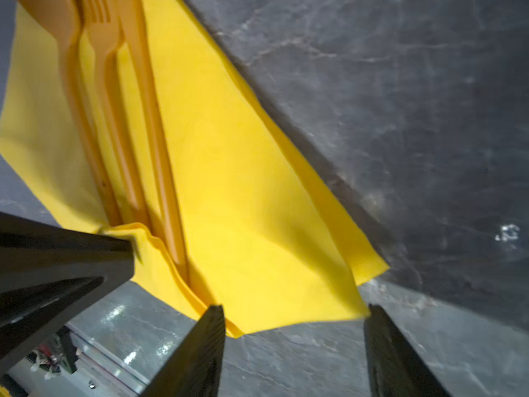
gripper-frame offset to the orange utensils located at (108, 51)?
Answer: It's 7.9 cm left, 7.3 cm up and 6.7 cm forward in the gripper's frame.
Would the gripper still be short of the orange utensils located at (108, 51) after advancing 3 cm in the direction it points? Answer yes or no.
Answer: yes
